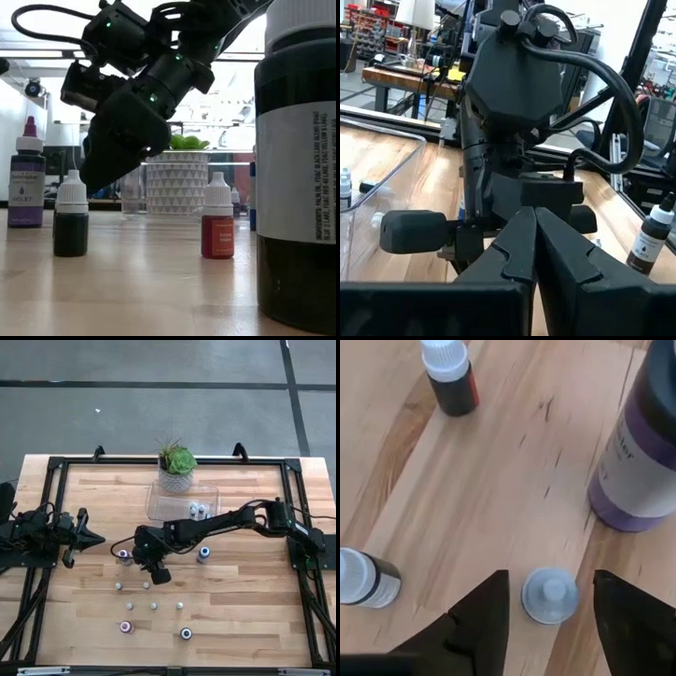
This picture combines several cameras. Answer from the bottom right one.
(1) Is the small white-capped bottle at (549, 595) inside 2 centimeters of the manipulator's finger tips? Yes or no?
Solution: yes
